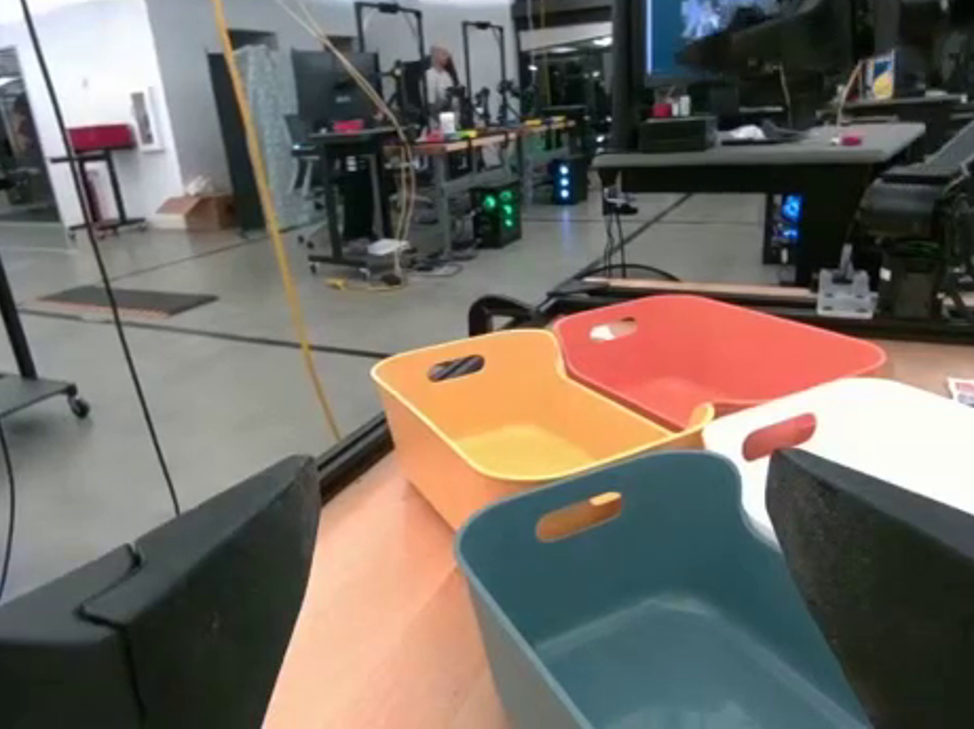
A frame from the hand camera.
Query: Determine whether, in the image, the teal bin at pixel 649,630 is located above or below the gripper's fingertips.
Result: below
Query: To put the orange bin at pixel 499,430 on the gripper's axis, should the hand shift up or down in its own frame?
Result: down
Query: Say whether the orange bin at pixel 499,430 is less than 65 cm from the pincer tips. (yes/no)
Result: yes
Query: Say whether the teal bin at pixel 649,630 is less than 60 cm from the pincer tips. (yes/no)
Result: yes
